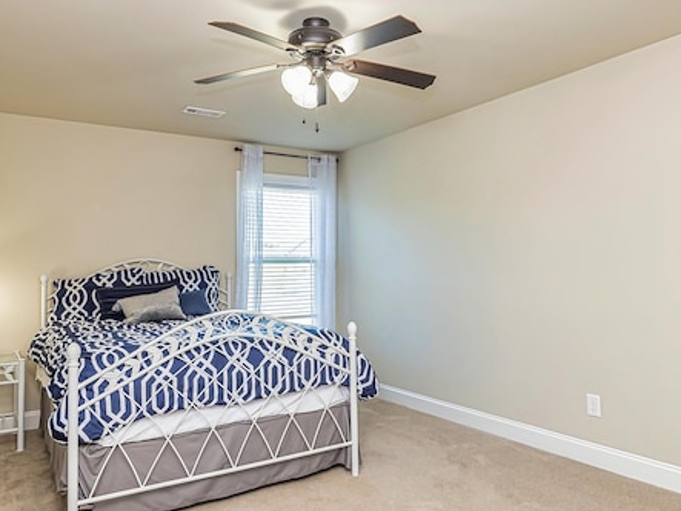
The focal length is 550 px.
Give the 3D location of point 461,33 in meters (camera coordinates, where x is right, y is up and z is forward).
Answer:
(0.64, 1.17, 2.97)

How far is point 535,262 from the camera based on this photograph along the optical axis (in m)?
3.83

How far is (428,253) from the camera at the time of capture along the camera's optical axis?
473 cm

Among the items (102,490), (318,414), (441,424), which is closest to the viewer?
(102,490)

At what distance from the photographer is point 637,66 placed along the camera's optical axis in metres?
3.23

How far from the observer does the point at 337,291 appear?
5.85 metres

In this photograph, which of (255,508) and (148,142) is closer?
(255,508)

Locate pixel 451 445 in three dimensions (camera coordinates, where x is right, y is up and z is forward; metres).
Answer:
(0.78, -1.34, 3.79)

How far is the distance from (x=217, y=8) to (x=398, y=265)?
9.65ft

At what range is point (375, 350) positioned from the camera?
17.5 ft

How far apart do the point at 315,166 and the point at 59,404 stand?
3.65 metres

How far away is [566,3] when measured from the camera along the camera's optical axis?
266cm

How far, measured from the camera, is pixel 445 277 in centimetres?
455

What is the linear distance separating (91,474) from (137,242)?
2.68 metres

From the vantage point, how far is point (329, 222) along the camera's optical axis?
5704 mm

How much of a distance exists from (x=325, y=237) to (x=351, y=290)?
1.99ft

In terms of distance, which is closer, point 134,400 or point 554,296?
point 134,400

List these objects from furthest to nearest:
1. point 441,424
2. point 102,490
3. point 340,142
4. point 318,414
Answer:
point 340,142, point 441,424, point 318,414, point 102,490

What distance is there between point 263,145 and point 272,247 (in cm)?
100

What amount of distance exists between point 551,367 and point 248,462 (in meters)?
2.11

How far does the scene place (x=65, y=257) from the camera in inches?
179

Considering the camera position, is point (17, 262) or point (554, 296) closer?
point (554, 296)

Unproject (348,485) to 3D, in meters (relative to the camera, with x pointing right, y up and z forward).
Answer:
(0.04, -1.32, 3.09)
